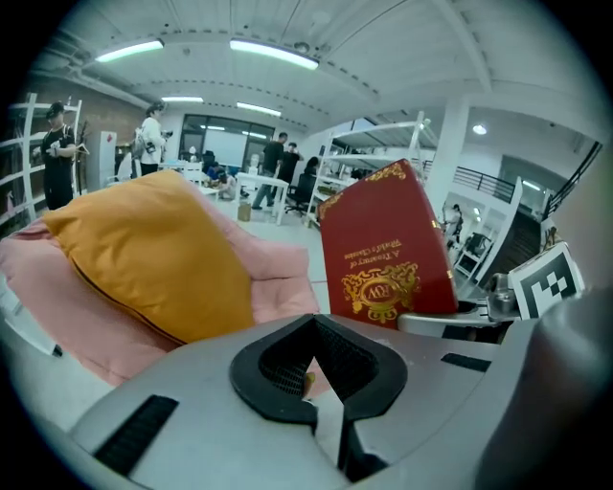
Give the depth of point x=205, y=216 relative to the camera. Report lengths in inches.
approximately 13.6 inches
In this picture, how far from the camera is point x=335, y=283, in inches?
approximately 9.2 inches
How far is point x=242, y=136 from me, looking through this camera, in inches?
approximately 171.8 inches
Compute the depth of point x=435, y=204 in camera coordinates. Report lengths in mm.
approximately 1300 millimeters
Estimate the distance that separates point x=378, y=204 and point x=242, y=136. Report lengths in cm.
approximately 631.8 centimeters
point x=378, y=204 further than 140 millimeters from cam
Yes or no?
yes
